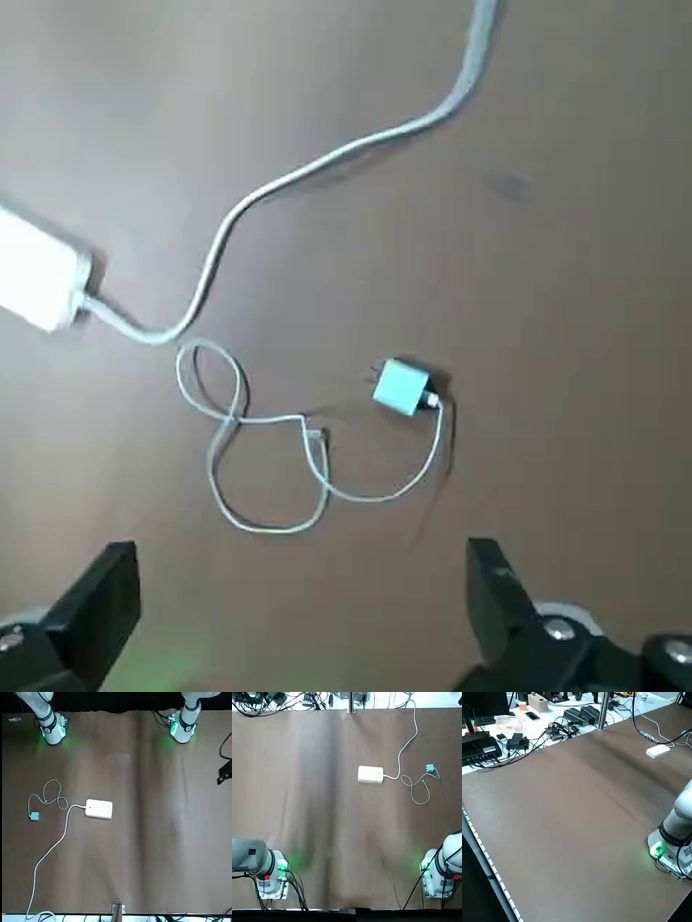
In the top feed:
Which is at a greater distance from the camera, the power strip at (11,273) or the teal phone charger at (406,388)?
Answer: power strip
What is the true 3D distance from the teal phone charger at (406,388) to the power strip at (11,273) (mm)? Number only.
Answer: 447
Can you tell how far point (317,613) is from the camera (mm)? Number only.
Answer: 608
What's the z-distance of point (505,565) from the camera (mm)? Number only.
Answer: 118
